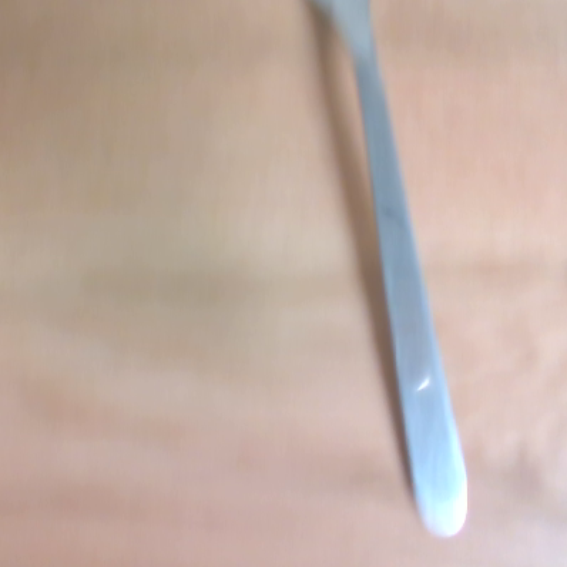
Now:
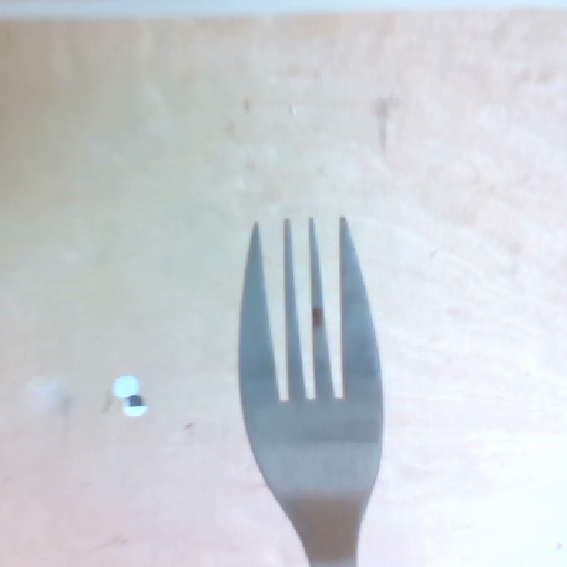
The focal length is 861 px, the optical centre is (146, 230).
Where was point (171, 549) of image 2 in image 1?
out of view
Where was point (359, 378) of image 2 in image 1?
out of view
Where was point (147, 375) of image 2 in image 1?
out of view
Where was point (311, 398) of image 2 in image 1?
out of view
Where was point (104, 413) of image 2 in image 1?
out of view
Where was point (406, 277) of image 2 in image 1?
out of view
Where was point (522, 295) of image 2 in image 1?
out of view
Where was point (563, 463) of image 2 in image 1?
out of view
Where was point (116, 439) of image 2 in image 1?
out of view
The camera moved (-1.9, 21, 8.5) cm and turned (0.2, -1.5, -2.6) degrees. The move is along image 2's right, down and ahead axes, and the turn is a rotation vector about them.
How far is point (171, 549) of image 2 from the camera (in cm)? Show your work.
Same point in image 1: out of view, so can't triangulate
Estimated depth ≈ 31.4 cm
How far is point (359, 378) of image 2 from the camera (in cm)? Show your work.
Same point in image 1: out of view, so can't triangulate
Estimated depth ≈ 31.8 cm
